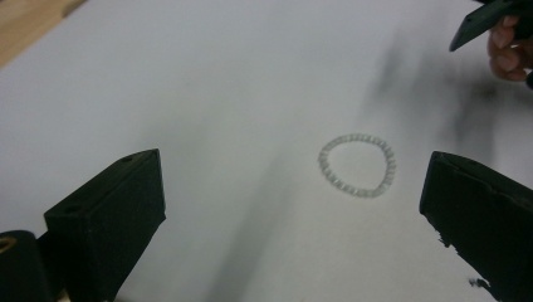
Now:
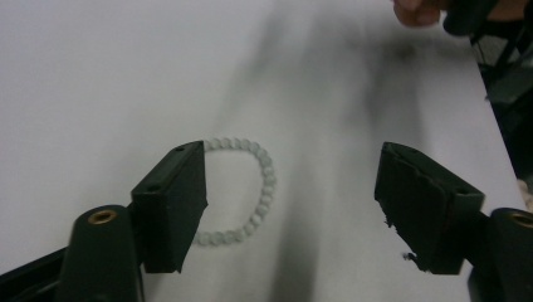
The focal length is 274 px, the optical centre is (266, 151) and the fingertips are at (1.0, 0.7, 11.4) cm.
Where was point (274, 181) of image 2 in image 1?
[394, 166]
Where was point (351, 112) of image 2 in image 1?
[444, 131]
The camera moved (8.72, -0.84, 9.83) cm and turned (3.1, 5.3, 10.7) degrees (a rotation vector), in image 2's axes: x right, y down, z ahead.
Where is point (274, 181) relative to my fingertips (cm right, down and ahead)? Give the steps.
In image 1: (394, 166)
Lens distortion: small
With the camera's turn undone = (394, 166) rotated by (-3.1, -5.3, -10.7) degrees = (367, 159)
Disparity in x = 367 - 274 = 93 px
Pixels from centre = 367 - 266 = 101 px
Depth = (focal length * move right - pixels from centre * move ahead) / disparity = (274 * 8.72 - 101 * 9.83) / 93 = (2389.28 - 992.83) / 93 = 1396.45 / 93 = 15.0 cm
Right of the camera = (x - centre x) * depth / focal length = (274 - 266) * 15.0 / 274 = 0.4 cm
Down from the camera = (y - centre y) * depth / focal length = (181 - 151) * 15.0 / 274 = 1.6 cm
From the fingertips = (right, down, depth) - fingertips = (0.4, 1.6, 15.0) - (1.0, 0.7, 11.4) = (-0.6, 0.9, 3.6) cm
Would closing now pinch that exact spot? no
